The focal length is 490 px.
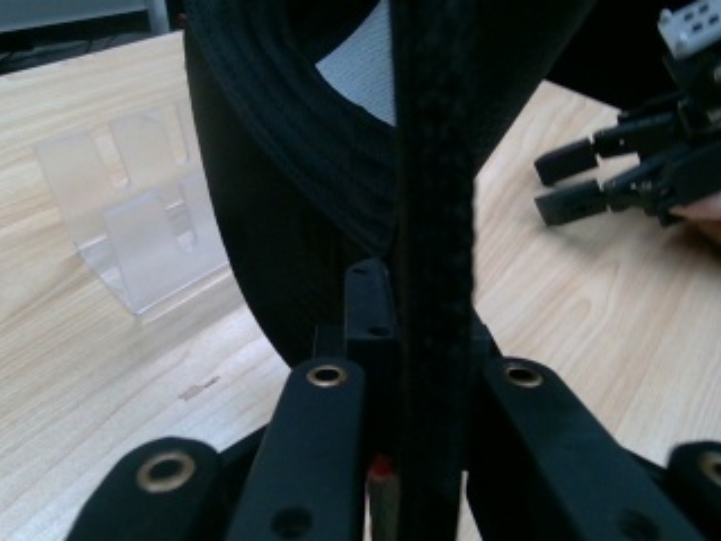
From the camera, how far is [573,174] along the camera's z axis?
1.190 feet

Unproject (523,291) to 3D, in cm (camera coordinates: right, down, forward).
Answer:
(9.7, 1.3, 29.2)

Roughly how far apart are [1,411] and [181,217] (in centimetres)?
11.3

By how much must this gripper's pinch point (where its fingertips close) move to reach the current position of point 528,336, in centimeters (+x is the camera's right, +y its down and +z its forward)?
(8.5, 3.0, 15.5)

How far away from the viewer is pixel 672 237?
0.346m

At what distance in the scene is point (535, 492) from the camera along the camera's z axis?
5.6 centimetres

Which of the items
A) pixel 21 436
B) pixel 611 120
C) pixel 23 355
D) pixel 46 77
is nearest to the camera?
pixel 21 436

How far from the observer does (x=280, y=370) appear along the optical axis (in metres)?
0.234

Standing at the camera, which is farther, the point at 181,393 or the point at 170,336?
the point at 170,336

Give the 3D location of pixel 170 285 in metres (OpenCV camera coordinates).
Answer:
(-0.099, 0.008, 0.251)

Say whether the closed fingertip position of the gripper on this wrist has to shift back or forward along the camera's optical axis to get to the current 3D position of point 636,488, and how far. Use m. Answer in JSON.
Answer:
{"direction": "back", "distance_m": 0.060}

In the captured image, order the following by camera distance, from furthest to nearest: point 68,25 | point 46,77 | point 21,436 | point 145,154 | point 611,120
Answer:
point 68,25 → point 611,120 → point 46,77 → point 145,154 → point 21,436

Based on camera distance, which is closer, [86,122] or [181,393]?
[181,393]

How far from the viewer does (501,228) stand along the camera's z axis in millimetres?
330

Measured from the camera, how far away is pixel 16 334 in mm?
228

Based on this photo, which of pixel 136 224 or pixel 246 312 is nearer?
pixel 136 224

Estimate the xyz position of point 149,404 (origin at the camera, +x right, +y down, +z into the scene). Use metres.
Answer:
(-0.094, 0.060, 0.213)

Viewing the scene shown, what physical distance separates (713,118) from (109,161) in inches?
14.73

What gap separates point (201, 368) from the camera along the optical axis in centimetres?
22.9

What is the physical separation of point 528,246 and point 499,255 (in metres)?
0.025

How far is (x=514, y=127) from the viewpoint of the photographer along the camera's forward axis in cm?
43.4

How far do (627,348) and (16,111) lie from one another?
0.449 meters

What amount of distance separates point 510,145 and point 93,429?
361mm

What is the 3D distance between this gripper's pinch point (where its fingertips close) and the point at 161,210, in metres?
0.149

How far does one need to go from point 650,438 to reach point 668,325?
8.3 centimetres

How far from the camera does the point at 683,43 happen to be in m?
0.258

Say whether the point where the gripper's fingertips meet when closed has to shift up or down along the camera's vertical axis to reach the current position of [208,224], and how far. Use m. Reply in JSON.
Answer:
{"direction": "up", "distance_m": 0.030}
